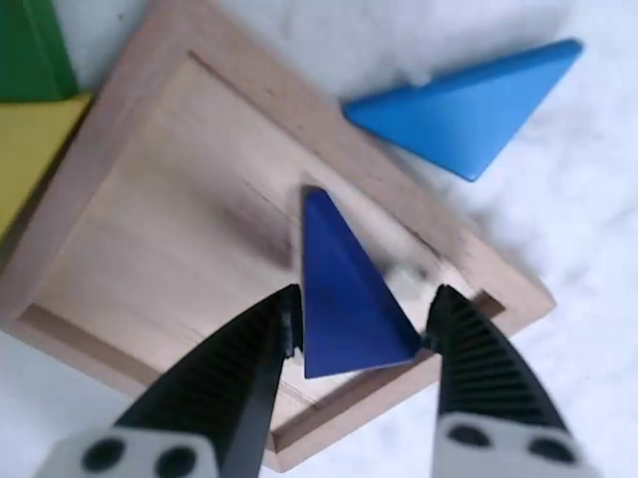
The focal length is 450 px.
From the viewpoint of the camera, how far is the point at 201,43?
9.0 centimetres

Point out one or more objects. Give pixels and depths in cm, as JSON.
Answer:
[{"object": "light blue triangle", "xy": [469, 105], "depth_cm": 9.3}, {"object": "white bench", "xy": [598, 299], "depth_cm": 13.0}, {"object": "dark blue triangle", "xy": [344, 299], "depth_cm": 11.5}]

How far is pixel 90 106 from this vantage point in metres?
0.105

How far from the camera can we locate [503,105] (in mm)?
92

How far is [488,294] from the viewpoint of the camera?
0.127m

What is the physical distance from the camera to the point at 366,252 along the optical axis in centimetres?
11.4

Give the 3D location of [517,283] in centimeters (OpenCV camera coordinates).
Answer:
(4.9, 1.1, 11.8)

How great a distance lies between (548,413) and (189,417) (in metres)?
0.065

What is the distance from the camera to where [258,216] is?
12.0cm

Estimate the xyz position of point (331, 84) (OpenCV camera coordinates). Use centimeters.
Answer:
(0.1, -3.5, 10.2)

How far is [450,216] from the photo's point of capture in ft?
0.356

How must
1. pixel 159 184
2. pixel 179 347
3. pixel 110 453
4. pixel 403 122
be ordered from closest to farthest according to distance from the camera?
1. pixel 110 453
2. pixel 403 122
3. pixel 159 184
4. pixel 179 347

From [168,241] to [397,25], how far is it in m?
0.081

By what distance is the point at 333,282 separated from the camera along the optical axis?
11.4 centimetres

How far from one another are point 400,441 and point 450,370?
96mm

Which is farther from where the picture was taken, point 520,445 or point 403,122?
point 403,122

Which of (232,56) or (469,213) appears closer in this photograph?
(232,56)

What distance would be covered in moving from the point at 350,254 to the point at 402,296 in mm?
27
